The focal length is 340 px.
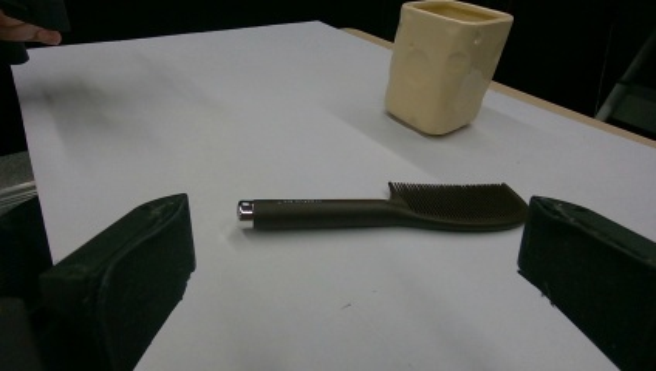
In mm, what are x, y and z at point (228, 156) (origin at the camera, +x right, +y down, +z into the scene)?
(-85, -24, 290)

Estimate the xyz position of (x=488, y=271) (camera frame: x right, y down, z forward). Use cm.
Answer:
(10.2, 5.5, 21.3)

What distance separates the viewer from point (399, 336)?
175 mm

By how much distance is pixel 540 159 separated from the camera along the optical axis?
321 mm

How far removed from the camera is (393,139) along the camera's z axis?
13.06 inches

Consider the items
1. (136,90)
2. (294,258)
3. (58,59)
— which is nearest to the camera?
(294,258)

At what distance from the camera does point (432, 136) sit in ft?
1.115

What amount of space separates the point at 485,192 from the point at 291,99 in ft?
0.757

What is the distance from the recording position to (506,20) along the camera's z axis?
0.958ft

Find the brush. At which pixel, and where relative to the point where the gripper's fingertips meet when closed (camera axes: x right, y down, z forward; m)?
(387, 209), offset (0.032, 0.010, 0.117)

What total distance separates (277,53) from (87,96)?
261 millimetres

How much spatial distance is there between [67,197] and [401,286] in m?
0.238

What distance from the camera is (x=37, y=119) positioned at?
315 millimetres

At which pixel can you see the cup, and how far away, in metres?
(447, 65), 0.288 metres

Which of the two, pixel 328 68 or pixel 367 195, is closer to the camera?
pixel 367 195

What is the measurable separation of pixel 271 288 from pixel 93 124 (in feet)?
0.834

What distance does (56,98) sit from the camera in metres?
0.352

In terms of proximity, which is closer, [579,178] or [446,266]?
[446,266]

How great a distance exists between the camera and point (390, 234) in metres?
0.232
